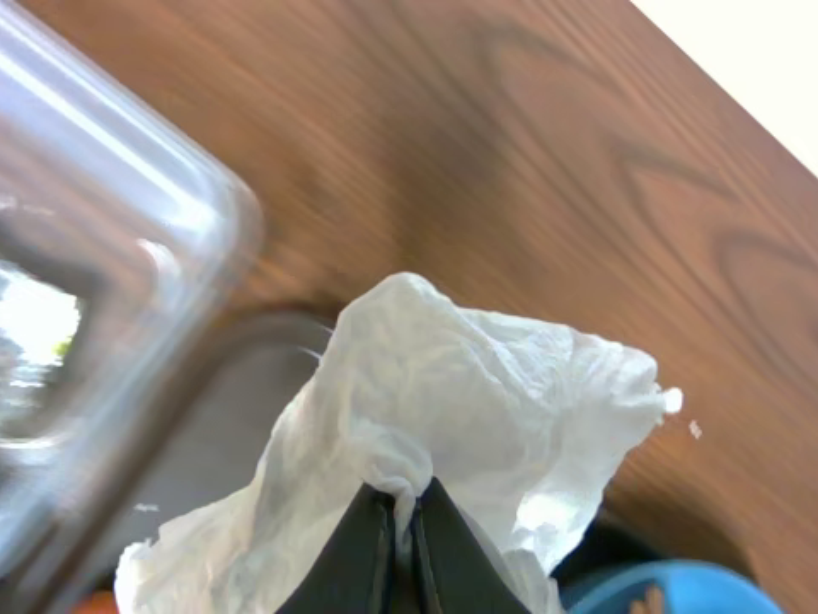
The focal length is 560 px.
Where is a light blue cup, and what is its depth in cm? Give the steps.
Pixel: (704, 589)
Endpoints: (568, 586), (757, 586)
Size in pixels = 757 - 568 = 189 px
Physical size ≈ 9.0 cm
Depth = focal length · physical size / size in pixels = 560 · 9.0 / 189 = 26.7 cm
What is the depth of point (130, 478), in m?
0.227
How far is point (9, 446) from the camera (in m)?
0.215
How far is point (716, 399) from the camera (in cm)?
34.2
